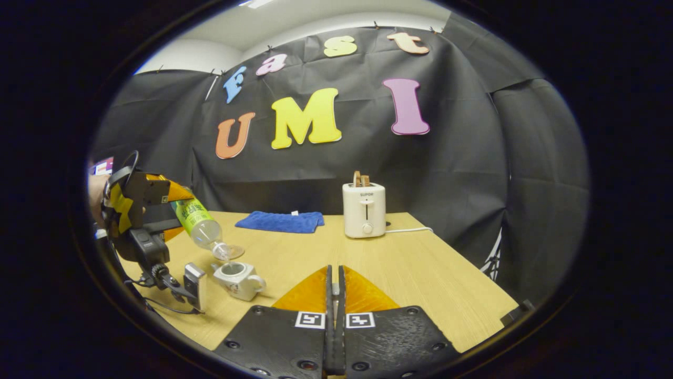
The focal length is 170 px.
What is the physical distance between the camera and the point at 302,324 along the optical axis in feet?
0.204

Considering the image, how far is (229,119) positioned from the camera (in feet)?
2.807

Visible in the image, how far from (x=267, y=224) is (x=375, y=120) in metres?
0.636

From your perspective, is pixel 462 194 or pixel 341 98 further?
pixel 341 98

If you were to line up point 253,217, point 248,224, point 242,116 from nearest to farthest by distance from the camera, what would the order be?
1. point 248,224
2. point 253,217
3. point 242,116

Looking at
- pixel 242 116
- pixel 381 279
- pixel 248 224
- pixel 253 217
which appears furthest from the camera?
pixel 242 116

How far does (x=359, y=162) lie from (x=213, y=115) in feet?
3.950

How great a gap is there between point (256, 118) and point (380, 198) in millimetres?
849

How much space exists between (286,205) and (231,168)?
0.453 meters

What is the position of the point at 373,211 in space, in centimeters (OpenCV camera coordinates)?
(10.9, 1.6, 47.5)

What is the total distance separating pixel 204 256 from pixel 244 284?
0.271 meters

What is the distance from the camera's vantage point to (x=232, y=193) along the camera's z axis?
0.911 metres

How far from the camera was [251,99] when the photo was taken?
794 mm

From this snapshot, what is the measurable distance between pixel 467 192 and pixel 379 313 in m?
0.730

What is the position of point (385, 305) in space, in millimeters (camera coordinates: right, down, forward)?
(30, 65, 82)

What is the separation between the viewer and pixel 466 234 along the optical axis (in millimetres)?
583

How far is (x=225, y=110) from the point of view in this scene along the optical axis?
86.4 cm

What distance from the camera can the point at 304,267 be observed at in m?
0.348

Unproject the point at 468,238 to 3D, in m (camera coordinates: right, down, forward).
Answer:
(0.591, 0.163, 0.583)

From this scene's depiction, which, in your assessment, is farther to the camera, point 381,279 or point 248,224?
point 248,224

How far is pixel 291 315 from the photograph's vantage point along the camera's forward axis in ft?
0.224

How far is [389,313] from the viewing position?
67mm

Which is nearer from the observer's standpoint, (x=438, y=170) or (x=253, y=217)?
(x=438, y=170)
